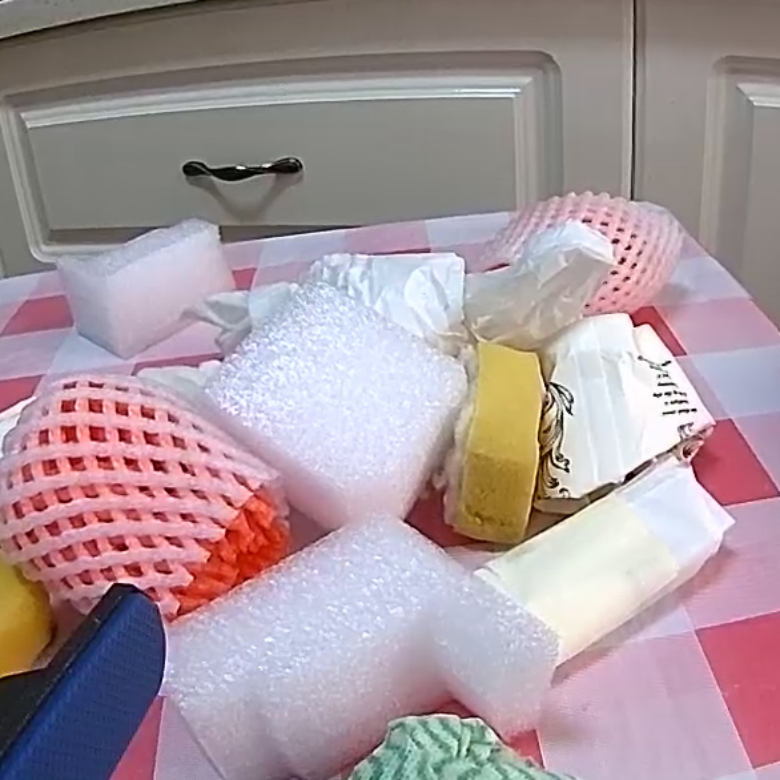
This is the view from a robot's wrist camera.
(1) Please work out how wide the foam block near (341, 399) is.
Solution: 0.077 m
(2) Give me the depth of the foam block near (341, 399).
Solution: 0.258 m
